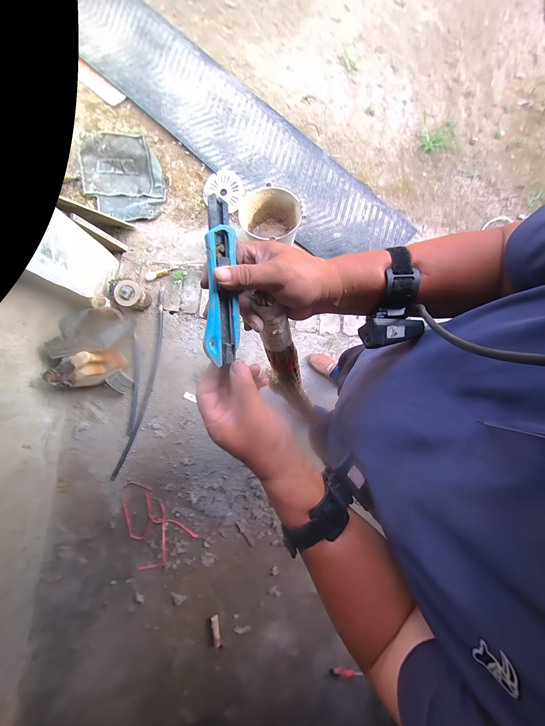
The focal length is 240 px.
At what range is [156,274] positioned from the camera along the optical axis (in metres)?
1.230

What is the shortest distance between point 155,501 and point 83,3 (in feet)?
9.313

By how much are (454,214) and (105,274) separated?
6.103 ft

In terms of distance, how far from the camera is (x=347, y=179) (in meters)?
1.381

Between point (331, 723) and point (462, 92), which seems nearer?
point (331, 723)

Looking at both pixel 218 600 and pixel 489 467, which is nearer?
pixel 489 467

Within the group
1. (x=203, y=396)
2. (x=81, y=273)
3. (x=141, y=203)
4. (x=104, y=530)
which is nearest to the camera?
(x=203, y=396)

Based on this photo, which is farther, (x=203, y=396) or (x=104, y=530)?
(x=104, y=530)

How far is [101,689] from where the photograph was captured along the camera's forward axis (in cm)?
108.0

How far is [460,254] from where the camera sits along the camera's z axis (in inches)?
9.83

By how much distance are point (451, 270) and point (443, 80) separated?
2043mm

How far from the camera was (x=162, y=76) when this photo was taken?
138.6 cm

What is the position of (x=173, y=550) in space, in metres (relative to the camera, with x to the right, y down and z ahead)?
(-0.474, 0.904, 1.162)

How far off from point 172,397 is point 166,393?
0.037 m

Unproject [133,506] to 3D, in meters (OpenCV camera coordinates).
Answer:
(-0.679, 0.705, 1.182)

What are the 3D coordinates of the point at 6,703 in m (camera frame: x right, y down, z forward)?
(-1.111, 1.423, 1.007)

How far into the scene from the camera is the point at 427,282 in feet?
0.850

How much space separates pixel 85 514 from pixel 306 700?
1360mm

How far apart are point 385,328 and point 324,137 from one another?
5.632 ft

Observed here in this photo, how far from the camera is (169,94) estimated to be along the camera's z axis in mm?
1381

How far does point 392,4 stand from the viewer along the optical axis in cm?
141.4

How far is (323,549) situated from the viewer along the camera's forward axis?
241mm

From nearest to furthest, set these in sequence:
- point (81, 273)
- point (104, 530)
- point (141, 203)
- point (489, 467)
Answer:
point (489, 467)
point (81, 273)
point (104, 530)
point (141, 203)
